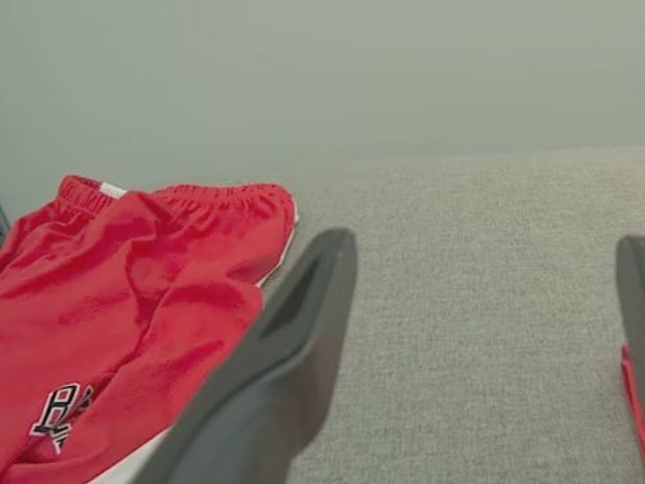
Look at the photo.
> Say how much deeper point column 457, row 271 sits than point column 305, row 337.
26.3cm.
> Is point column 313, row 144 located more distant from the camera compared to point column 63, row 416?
Yes.
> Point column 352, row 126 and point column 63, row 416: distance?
65.6cm.
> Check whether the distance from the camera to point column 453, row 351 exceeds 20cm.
Yes.
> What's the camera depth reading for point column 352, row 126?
87.2cm.
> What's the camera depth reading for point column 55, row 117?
93.8cm.
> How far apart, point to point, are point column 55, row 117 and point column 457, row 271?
74.5cm.
